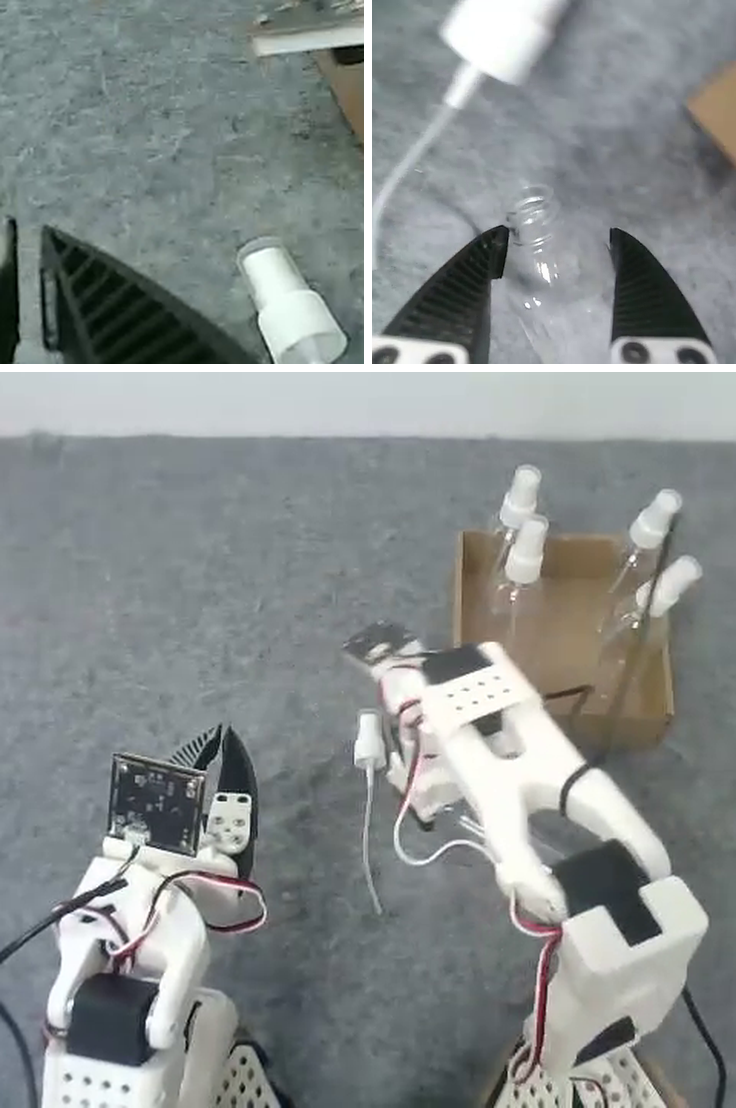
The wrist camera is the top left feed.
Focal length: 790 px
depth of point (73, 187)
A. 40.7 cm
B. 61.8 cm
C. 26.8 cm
C. 26.8 cm
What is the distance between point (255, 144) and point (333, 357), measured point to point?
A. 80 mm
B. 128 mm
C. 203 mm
A. 80 mm
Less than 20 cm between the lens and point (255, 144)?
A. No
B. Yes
A. No
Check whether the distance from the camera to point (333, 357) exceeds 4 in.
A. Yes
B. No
A. Yes
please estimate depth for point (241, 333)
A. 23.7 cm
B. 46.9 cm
A. 23.7 cm
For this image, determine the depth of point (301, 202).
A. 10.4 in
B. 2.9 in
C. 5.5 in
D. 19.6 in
A. 10.4 in
